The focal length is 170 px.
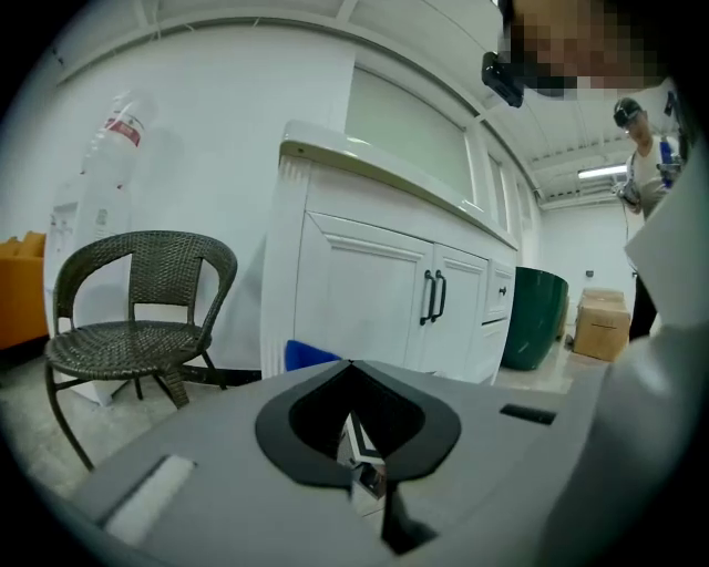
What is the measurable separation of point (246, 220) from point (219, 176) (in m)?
0.26

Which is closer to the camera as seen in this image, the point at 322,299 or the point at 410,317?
the point at 322,299

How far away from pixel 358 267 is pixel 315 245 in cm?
8.4

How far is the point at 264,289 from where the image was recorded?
8.92 inches

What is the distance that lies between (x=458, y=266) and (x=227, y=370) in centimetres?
98.2

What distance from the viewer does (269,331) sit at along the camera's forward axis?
232 mm

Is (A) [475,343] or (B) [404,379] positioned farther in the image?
(A) [475,343]

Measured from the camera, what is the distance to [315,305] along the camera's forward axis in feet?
0.85

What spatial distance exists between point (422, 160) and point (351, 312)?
1.56m

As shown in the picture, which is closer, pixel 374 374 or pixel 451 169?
pixel 374 374

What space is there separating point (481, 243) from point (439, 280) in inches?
10.09

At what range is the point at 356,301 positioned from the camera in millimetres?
293

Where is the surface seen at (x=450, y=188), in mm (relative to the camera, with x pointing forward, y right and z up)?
(347, 238, 222)

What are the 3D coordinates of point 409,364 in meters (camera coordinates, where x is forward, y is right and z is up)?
(0.355, 0.131, -0.200)

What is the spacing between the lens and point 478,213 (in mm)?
411

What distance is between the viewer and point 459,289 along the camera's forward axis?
0.42 metres

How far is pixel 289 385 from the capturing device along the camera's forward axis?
2.82 inches

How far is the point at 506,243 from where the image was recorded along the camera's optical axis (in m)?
0.54

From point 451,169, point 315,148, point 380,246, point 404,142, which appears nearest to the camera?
point 315,148

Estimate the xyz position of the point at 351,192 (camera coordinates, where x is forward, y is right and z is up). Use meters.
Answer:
(0.275, -0.002, 0.154)

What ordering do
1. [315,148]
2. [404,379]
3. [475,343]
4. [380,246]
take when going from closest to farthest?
[404,379] < [315,148] < [380,246] < [475,343]

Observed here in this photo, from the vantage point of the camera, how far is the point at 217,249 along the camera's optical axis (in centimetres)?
45.9

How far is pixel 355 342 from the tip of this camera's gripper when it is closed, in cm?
19.6

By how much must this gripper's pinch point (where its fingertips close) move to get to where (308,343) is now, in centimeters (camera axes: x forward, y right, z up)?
(14.7, -8.0, -5.2)

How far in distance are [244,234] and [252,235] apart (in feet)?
0.11

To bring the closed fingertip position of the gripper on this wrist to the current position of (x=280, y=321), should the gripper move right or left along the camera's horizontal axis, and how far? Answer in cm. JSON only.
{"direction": "left", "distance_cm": 11.8}

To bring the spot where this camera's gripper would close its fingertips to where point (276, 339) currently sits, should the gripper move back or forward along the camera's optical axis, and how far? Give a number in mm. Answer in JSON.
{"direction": "forward", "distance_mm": 126}
